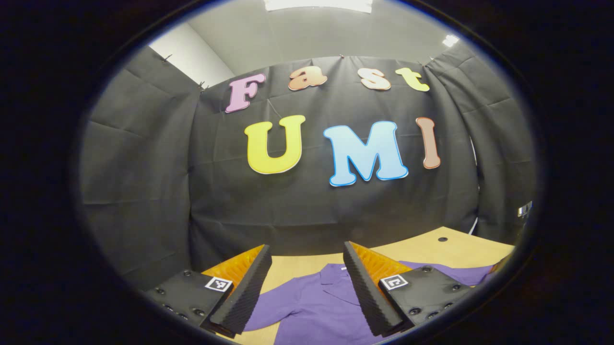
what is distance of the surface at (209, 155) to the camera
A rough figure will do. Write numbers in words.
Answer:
Eight hundred seventy-two millimetres
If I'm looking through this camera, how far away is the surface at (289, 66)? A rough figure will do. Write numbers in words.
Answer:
Eight hundred eighty-two millimetres
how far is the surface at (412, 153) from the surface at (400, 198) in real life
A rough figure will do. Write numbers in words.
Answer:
Two hundred sixty-nine millimetres
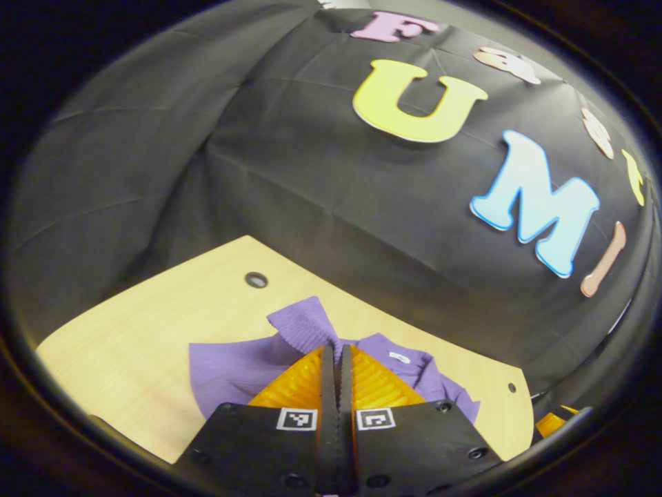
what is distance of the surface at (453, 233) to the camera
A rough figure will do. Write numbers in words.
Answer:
Four hundred eighty-three millimetres
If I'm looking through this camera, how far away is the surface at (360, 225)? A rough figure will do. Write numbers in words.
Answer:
Five hundred seventy-one millimetres
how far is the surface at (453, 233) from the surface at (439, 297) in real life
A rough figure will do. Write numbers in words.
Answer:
Two hundred millimetres
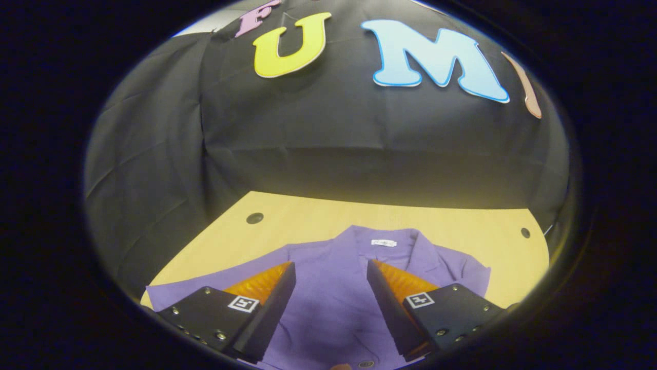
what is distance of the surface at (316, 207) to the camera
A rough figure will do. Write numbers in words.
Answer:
Four hundred sixty-seven millimetres
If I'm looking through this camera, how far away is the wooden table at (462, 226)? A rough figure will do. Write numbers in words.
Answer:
Three hundred thirteen millimetres
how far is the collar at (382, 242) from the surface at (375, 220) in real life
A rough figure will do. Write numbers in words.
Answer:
Ninety millimetres
